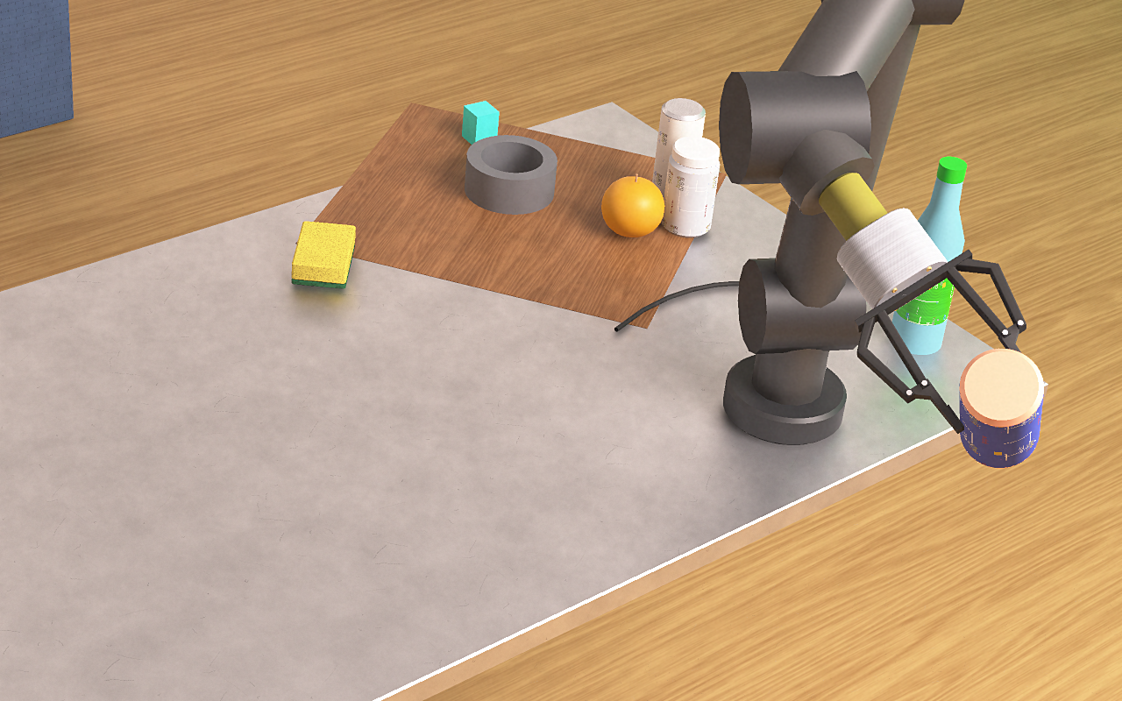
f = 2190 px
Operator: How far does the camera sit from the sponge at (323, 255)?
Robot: 2.48 m
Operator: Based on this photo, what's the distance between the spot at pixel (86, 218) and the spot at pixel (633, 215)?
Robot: 1.82 m
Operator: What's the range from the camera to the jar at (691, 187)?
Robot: 2.58 m
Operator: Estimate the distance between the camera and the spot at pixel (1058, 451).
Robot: 3.76 m
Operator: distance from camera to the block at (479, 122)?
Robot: 2.75 m
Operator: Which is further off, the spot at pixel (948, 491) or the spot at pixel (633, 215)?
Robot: the spot at pixel (948, 491)
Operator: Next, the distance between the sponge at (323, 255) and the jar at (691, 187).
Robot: 0.44 m
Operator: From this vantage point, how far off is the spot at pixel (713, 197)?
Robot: 2.61 m
